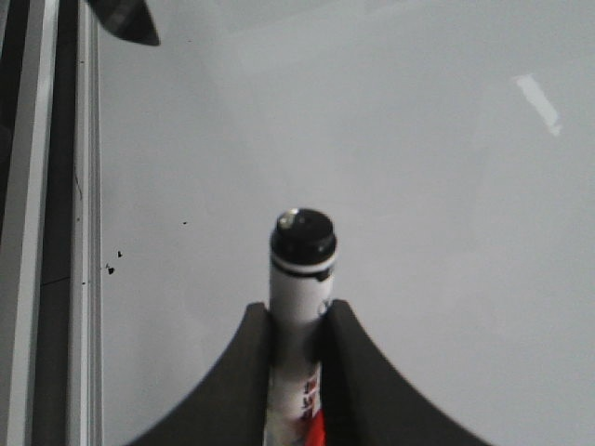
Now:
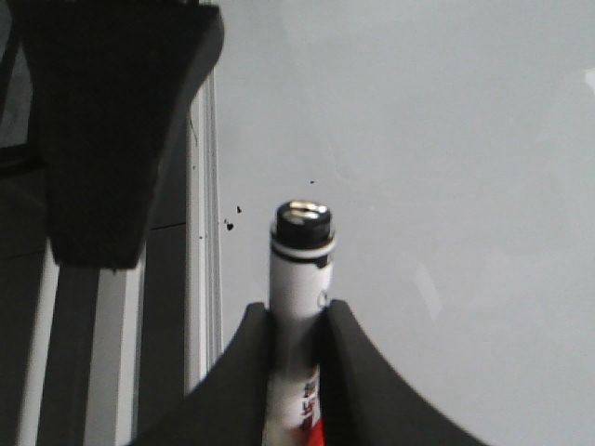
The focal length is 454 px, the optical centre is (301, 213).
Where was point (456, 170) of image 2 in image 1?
[307, 200]
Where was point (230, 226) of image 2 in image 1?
[111, 270]
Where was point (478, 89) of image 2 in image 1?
[326, 127]
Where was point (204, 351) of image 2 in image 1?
[85, 389]
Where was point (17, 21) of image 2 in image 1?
moved
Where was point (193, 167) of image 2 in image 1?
[78, 218]
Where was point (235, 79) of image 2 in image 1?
[119, 132]
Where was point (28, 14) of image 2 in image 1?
moved
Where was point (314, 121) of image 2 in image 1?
[188, 166]
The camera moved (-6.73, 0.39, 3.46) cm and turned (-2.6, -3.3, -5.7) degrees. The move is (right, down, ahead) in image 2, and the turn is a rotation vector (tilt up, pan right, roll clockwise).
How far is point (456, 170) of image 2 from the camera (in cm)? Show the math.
Same point in image 1: (307, 200)
Lens distortion: small
Corrected for the turn = (307, 200) rotated by (2.6, 3.3, 5.7) degrees = (336, 181)
Parallax in x = 336 − 456 = -120 px
Pixels from centre = 336 − 301 = 35 px
Depth = (focal length × move right − pixels from centre × move ahead) ÷ parallax = (454 × (-6.73) − 35 × 3.46) ÷ (-120) = (-3055.42 − 121.1) ÷ (-120) = -3176.52 ÷ (-120) = 26.5 cm
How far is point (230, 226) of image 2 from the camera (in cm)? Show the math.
Same point in image 1: (111, 270)
Lens distortion: small
Corrected for the turn = (111, 270) rotated by (2.6, 3.3, 5.7) degrees = (138, 231)
Parallax in x = 138 − 230 = -92 px
Pixels from centre = 138 − 301 = -163 px
Depth = (focal length × move right − pixels from centre × move ahead) ÷ parallax = (454 × (-6.73) − (-163) × 3.46) ÷ (-92) = (-3055.42 − (-563.98)) ÷ (-92) = -2491.44 ÷ (-92) = 27.1 cm
